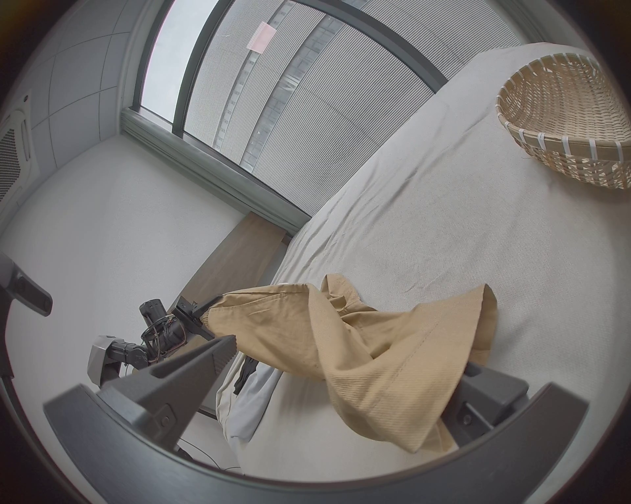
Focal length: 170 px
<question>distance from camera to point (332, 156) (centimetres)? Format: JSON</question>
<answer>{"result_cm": 115.9}</answer>
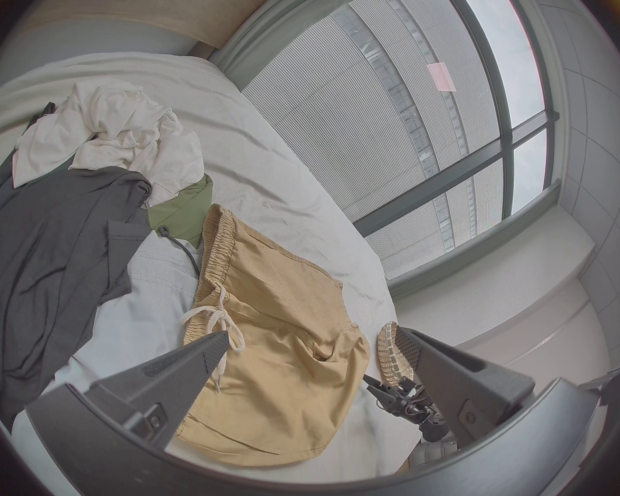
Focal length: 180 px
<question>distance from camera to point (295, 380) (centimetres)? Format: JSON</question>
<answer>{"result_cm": 27.8}</answer>
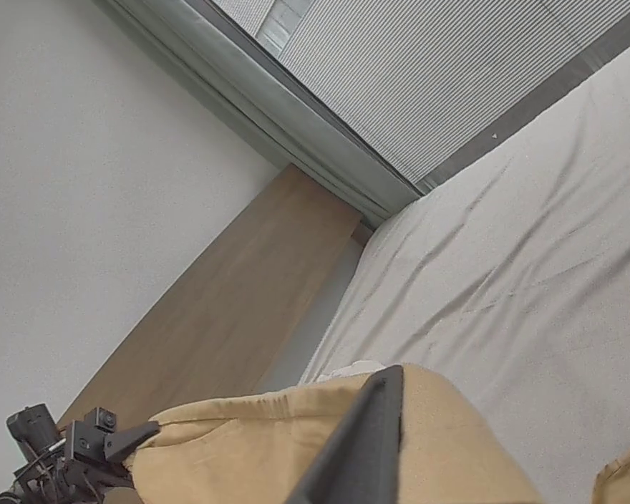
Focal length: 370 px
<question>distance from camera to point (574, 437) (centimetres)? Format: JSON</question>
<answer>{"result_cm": 32.9}</answer>
